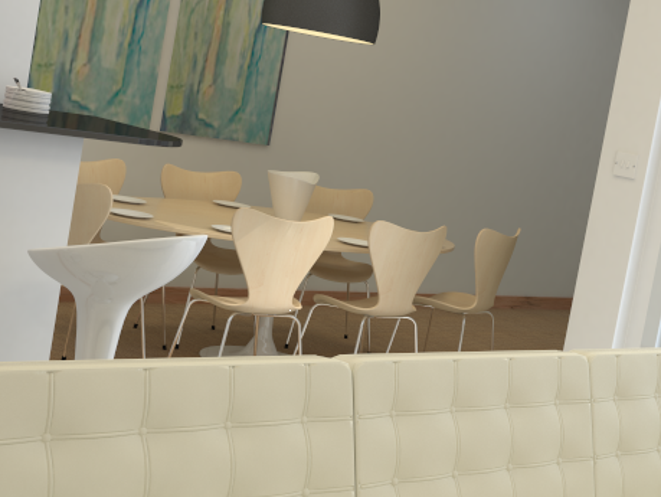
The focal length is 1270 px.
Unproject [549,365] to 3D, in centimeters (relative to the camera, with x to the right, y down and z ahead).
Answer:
(51, 27, 294)

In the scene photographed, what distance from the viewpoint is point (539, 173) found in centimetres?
992

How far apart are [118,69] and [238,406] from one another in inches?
204

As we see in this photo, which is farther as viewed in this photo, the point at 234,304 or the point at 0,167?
the point at 234,304

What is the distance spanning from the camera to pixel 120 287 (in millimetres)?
3243

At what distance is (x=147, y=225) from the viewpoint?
5666 mm

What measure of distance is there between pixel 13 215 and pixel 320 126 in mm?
4904

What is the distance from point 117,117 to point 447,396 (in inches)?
194

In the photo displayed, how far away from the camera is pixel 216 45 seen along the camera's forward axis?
301 inches

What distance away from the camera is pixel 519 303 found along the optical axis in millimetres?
10068

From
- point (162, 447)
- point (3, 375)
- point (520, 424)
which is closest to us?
point (3, 375)

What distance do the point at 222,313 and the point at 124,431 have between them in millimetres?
5643

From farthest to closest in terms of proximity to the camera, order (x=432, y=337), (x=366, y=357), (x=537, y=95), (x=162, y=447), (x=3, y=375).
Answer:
(x=537, y=95) → (x=432, y=337) → (x=366, y=357) → (x=162, y=447) → (x=3, y=375)

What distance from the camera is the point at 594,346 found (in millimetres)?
5632

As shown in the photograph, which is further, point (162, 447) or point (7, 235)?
point (7, 235)

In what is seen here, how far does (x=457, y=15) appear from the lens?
8953mm

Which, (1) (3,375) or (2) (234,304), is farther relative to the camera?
(2) (234,304)

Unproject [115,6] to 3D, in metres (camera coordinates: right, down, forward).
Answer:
(-1.19, -1.35, 7.15)

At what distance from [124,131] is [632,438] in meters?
1.71

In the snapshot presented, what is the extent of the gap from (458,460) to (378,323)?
5.64 m

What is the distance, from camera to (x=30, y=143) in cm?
354

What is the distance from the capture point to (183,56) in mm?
7509

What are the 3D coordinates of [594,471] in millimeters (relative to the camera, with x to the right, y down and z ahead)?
(630, 533, 3029)
